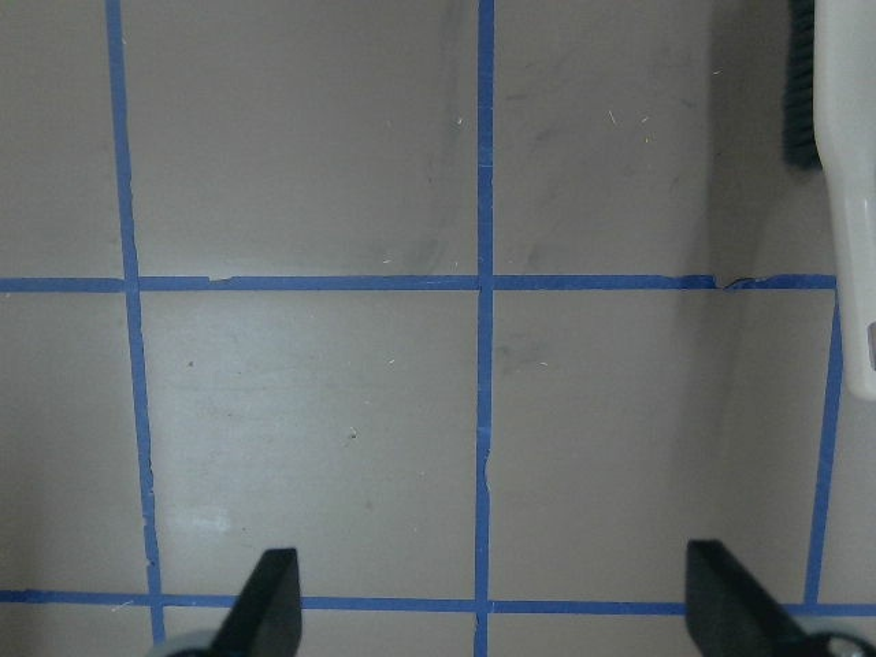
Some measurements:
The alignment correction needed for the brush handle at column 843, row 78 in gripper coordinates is 21 centimeters right and 18 centimeters up.
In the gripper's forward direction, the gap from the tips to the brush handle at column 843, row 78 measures 21 centimeters.
